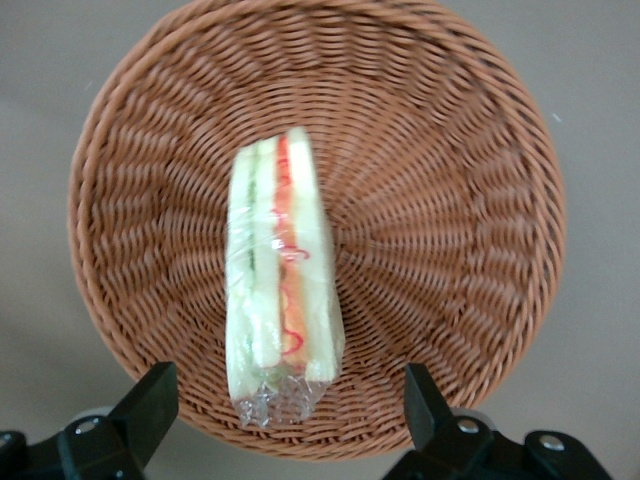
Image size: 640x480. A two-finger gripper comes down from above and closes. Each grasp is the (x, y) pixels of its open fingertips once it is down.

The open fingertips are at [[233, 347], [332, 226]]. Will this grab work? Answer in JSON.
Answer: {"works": false, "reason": "slips"}

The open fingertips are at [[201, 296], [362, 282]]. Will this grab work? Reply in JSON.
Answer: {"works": true}

